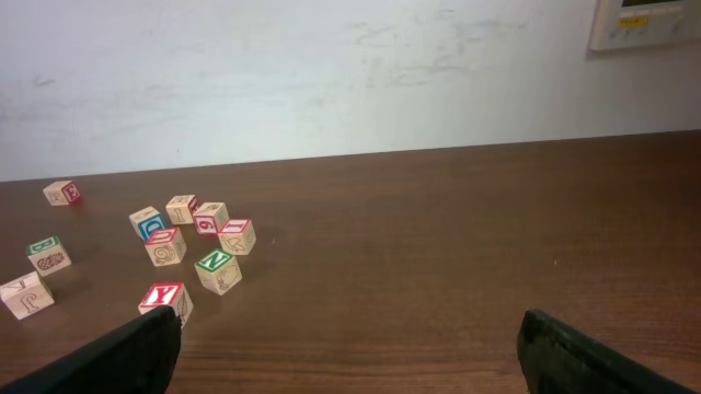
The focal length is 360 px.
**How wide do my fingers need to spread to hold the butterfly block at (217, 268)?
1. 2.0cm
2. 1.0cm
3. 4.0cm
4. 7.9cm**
3. 4.0cm

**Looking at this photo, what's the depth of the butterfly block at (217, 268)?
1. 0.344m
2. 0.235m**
1. 0.344m

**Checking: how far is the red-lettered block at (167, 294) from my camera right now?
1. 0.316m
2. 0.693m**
1. 0.316m

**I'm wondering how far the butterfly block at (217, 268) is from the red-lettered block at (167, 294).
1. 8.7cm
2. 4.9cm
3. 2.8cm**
2. 4.9cm

